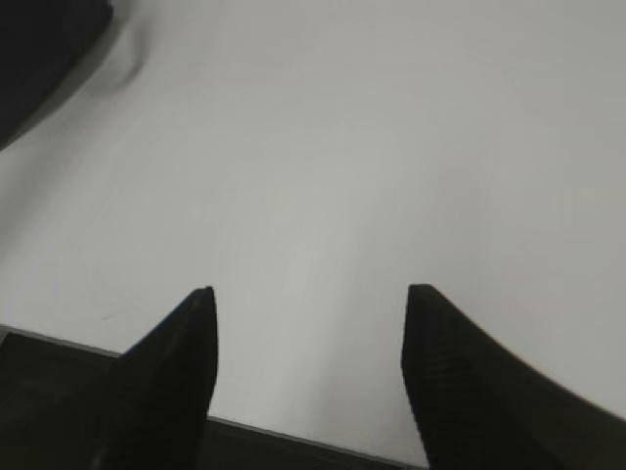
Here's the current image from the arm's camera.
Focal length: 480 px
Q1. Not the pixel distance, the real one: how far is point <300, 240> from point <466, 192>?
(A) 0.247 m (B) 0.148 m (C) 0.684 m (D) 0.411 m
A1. (B)

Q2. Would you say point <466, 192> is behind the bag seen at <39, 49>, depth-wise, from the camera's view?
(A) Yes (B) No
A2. (B)

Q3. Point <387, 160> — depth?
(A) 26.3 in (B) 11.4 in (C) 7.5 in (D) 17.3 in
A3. (D)

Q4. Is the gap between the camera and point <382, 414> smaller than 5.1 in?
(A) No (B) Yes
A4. (A)

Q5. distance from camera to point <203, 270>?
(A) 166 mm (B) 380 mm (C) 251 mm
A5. (B)

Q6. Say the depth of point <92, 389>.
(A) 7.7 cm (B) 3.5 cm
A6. (A)

